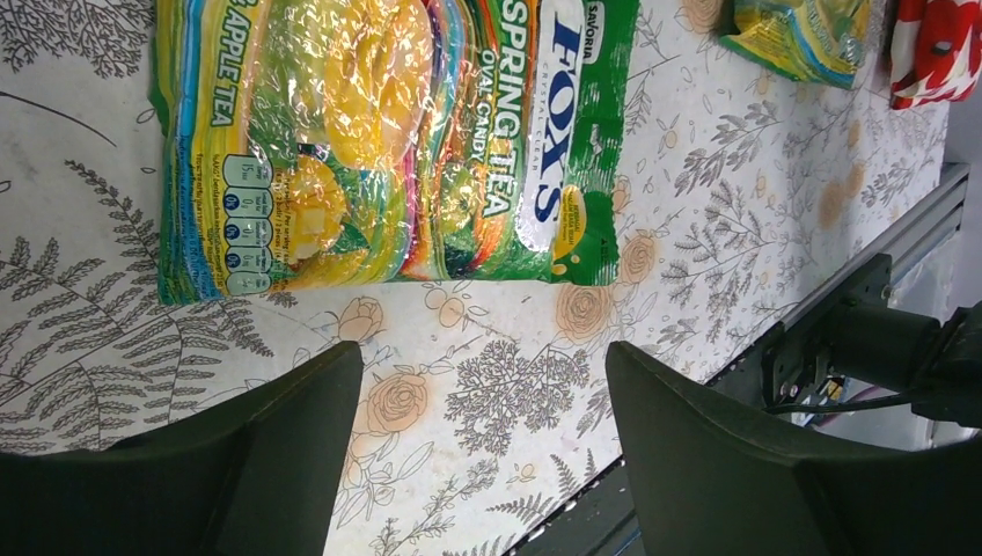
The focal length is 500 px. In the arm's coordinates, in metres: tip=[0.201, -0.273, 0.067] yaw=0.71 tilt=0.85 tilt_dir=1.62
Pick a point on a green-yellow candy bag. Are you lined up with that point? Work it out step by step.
Green-yellow candy bag: at (382, 139)
Going straight down, the gripper lands at: (404, 303)
Error right in the image ≈ -0.017 m
Error up in the image ≈ 0.060 m
Image right, in the arm's axes = (cos(yaw), sin(yaw)) = (cos(0.71), sin(0.71)) = (0.758, 0.652)
Image up, in the arm's axes = (-sin(yaw), cos(yaw)) = (-0.652, 0.758)
Move = error right * image right + error up * image up = -0.017 * (0.758, 0.652) + 0.060 * (-0.652, 0.758) = (-0.052, 0.034) m
Goal = tip + move = (0.201, -0.273) + (-0.052, 0.034) = (0.149, -0.239) m
Distance to move = sqrt((-0.052)^2 + 0.034^2) = 0.062 m
Lined up (within 0.02 m)? 0.062 >= 0.02, so no
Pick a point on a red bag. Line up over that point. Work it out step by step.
Red bag: at (932, 46)
Going straight down, the gripper lands at: (404, 303)
Error right in the image ≈ 0.386 m
Error up in the image ≈ 0.135 m
Image right, in the arm's axes = (cos(yaw), sin(yaw)) = (cos(0.71), sin(0.71)) = (0.758, 0.652)
Image up, in the arm's axes = (-sin(yaw), cos(yaw)) = (-0.652, 0.758)
Move = error right * image right + error up * image up = 0.386 * (0.758, 0.652) + 0.135 * (-0.652, 0.758) = (0.205, 0.354) m
Goal = tip + move = (0.201, -0.273) + (0.205, 0.354) = (0.406, 0.081) m
Distance to move = sqrt(0.205^2 + 0.354^2) = 0.409 m
Lined up before the move (within 0.02 m)? 0.409 >= 0.02, so no
